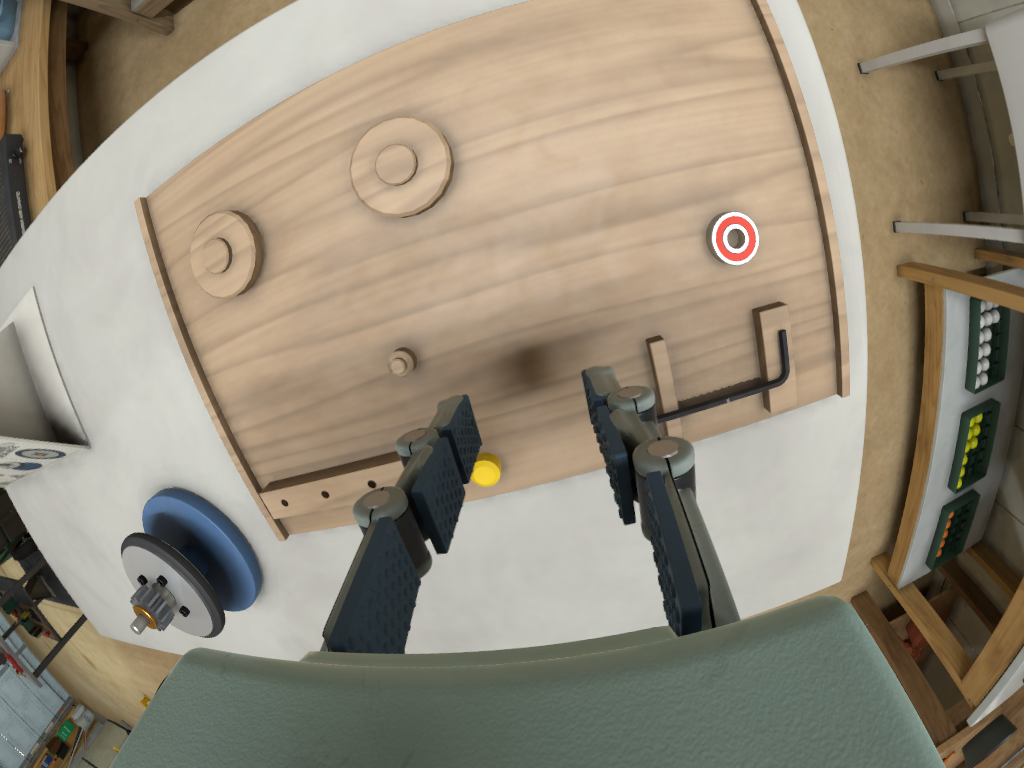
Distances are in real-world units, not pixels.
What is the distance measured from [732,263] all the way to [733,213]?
2.9 cm

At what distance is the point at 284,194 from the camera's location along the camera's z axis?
241mm

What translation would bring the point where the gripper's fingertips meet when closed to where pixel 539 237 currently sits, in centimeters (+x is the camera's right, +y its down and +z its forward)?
(0.9, -10.1, 7.6)

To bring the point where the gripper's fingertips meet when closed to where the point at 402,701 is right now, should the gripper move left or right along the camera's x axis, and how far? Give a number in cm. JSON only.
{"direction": "left", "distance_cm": 1.8}

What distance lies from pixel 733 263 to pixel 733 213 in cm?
2.9

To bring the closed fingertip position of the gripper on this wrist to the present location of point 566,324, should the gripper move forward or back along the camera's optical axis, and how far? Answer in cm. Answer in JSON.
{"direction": "forward", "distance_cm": 9.2}

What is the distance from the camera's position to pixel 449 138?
0.228 meters

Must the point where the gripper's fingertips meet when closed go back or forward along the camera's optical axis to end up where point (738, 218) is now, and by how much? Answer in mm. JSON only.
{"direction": "forward", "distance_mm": 55}

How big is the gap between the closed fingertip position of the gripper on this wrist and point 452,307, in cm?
11.9

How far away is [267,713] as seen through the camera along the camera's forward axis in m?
0.037

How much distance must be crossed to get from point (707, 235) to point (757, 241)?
0.103ft

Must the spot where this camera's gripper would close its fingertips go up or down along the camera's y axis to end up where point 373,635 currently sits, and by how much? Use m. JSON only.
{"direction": "down", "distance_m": 0.036}

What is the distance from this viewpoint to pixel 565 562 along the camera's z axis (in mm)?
334

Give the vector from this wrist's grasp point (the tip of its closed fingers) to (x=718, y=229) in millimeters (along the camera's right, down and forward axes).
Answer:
(112, -106, 58)

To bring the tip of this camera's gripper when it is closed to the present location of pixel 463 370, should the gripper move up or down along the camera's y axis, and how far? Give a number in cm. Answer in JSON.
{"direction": "up", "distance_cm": 2.6}

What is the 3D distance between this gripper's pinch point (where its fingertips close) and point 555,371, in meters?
0.107

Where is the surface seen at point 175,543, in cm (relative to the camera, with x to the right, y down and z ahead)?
(-33.9, 16.1, 34.3)

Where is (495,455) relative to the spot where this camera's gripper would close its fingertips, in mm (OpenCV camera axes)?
(-17, 30, 124)

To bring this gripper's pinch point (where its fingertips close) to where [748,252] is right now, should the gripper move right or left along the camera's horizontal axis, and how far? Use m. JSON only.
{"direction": "right", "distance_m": 0.132}

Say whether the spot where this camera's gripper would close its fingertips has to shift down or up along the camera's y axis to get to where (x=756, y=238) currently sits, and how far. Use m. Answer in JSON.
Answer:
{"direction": "up", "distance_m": 0.103}
